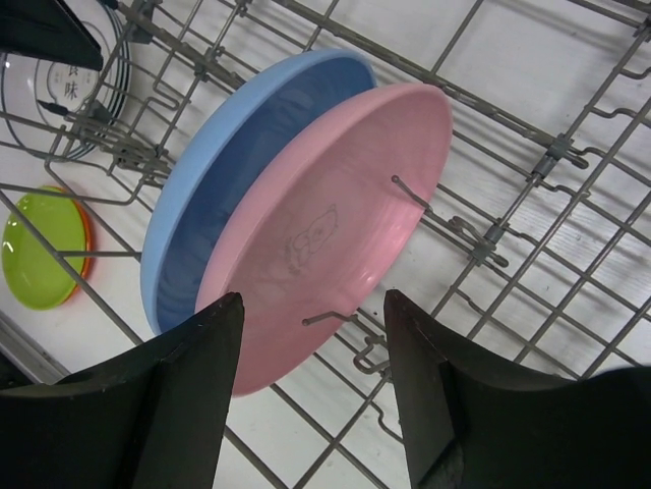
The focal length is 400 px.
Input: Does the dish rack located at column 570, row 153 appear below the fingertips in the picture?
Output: No.
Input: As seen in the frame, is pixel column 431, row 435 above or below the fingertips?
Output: Pixel column 431, row 435 appears below the fingertips in the frame.
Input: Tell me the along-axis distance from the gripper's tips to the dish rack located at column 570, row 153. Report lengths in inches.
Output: 6.3 in or so.
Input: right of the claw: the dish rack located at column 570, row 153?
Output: Yes
